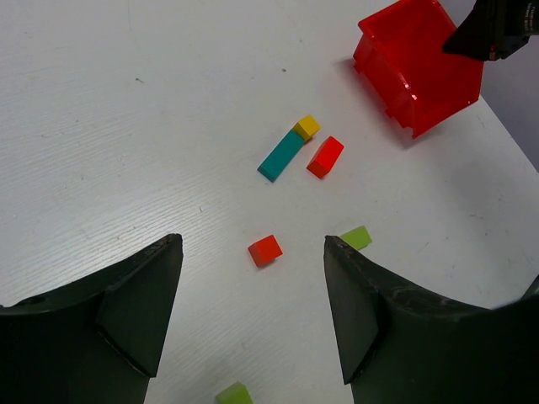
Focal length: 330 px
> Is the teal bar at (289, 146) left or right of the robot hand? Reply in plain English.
Measured against the claw, the teal bar at (289, 146) lies right.
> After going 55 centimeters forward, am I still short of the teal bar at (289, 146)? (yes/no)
No.
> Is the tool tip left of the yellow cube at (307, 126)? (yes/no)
Yes.
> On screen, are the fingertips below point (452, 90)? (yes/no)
Yes.
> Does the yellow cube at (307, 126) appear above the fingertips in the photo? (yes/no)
Yes.
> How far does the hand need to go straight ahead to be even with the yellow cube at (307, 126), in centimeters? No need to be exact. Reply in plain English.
Looking down the gripper's axis, the fingertips are behind the yellow cube at (307, 126) by 27 centimeters.
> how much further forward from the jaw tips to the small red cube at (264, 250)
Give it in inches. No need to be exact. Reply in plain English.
The approach depth from the fingertips to the small red cube at (264, 250) is about 4 inches.
